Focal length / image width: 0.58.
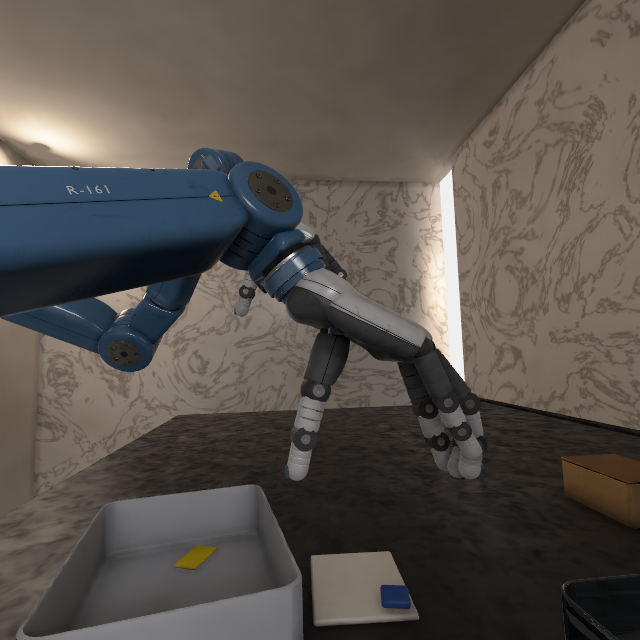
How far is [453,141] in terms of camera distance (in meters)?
2.389

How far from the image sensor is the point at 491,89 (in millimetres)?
1922

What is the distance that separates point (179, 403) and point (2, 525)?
2.084 m

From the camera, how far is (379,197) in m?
2.901

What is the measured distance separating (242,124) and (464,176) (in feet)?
4.517

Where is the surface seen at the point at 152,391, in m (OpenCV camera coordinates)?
(-1.135, 0.485, 2.604)

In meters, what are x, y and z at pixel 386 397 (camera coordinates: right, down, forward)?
(0.478, 0.557, 2.764)

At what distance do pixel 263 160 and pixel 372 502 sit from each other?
2.394 metres

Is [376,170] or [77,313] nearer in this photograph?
[77,313]

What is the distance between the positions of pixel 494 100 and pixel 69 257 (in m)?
2.351

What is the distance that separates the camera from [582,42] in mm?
1465

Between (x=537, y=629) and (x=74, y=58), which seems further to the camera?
(x=74, y=58)

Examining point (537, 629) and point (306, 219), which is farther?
point (306, 219)

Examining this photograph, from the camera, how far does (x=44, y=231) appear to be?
21.8cm

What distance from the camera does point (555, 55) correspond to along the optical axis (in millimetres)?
1607

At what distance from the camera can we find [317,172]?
274.6 cm

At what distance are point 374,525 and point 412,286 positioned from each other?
244.1 cm

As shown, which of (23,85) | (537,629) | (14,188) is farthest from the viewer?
(23,85)

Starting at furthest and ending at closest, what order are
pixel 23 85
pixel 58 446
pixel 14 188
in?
pixel 58 446 → pixel 23 85 → pixel 14 188

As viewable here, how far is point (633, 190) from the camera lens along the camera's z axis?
1266 millimetres

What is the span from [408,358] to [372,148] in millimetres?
2386

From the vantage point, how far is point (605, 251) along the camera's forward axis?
1.378 m

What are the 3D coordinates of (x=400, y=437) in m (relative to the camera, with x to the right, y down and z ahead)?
(0.240, 0.350, 1.144)
